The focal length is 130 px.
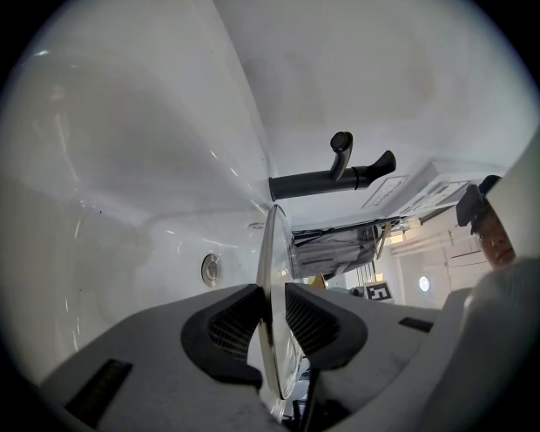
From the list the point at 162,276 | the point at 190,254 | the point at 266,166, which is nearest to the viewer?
the point at 162,276

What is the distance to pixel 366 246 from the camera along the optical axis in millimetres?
800

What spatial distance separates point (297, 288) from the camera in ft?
0.293

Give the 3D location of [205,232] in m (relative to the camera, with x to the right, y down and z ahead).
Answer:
(-0.092, 0.024, 0.176)

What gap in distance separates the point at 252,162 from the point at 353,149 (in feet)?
0.776

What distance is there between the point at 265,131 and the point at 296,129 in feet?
0.174

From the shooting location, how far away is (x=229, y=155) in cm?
9.5

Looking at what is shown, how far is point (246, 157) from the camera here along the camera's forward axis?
0.126m

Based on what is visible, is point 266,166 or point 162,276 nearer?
point 162,276

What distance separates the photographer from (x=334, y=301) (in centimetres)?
6.6

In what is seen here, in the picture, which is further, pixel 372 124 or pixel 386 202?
pixel 386 202

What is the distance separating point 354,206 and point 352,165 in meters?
0.301

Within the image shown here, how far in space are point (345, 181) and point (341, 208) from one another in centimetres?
38.6

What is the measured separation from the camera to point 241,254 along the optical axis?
301 millimetres

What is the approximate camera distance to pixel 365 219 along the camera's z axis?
26.68 inches

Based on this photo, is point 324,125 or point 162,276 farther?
point 324,125

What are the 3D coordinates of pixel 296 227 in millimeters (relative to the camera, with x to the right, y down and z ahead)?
(142, 63, 687)

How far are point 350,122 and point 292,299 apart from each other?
0.276m

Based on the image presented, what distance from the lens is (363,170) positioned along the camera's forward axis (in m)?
0.180

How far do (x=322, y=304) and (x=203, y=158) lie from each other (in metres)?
0.117

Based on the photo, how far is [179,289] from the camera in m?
0.136

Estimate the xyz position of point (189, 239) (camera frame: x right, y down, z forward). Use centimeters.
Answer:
(-11.1, 3.3, 16.2)

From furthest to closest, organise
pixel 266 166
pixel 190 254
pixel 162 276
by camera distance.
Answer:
pixel 266 166 → pixel 190 254 → pixel 162 276
